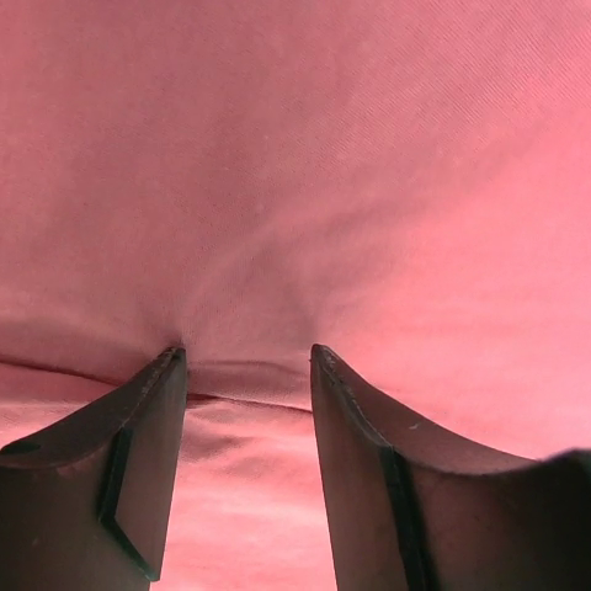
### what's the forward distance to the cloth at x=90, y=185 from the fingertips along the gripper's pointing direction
0.026 m

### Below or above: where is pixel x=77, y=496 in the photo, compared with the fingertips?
below

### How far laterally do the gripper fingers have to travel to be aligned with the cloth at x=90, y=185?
left by 0.043 m

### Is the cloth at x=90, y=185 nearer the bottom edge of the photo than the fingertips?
no

